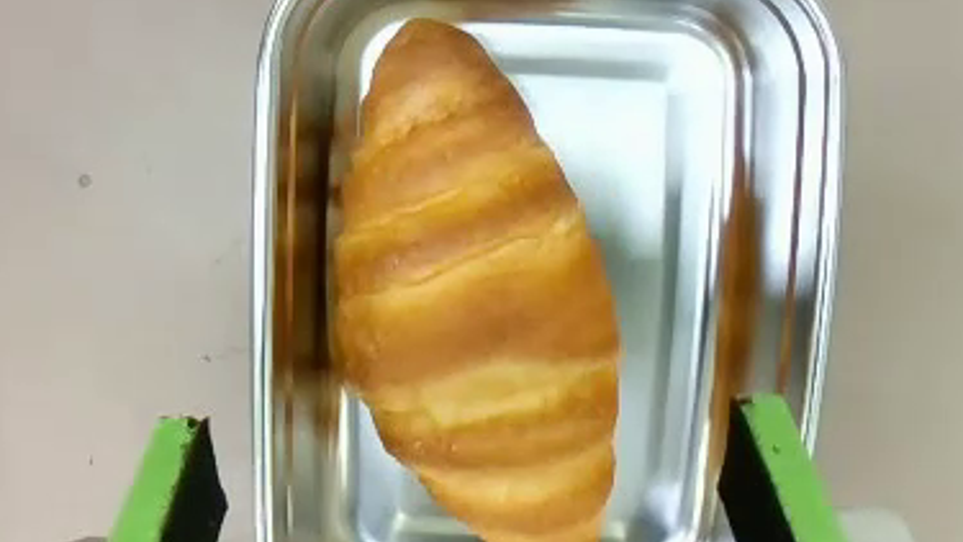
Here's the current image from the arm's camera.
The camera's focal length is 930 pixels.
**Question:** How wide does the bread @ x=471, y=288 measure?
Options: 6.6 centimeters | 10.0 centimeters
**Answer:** 6.6 centimeters

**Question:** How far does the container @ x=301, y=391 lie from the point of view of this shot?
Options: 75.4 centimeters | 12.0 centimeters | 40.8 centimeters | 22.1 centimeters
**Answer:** 22.1 centimeters

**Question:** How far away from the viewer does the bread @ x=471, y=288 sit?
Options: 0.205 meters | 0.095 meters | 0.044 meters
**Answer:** 0.205 meters

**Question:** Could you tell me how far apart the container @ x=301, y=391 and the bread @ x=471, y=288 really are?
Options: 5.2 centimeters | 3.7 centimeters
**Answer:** 5.2 centimeters

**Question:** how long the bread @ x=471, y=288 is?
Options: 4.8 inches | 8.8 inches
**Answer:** 4.8 inches

